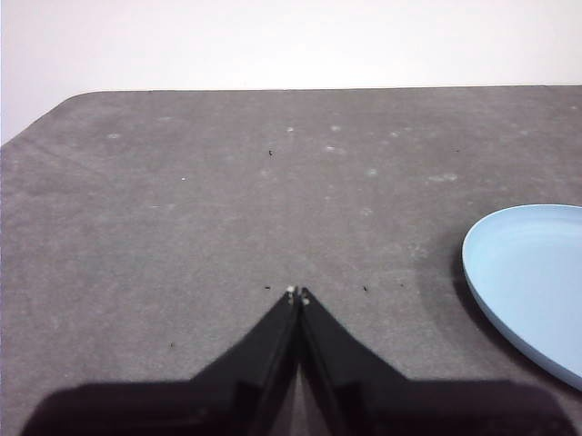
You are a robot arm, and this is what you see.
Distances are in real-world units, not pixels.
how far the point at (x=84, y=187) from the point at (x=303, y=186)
Estimated: 23.2 centimetres.

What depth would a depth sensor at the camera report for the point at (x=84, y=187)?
43.9 centimetres, roughly.

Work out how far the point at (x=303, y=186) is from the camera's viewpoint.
About 44.3 centimetres from the camera.

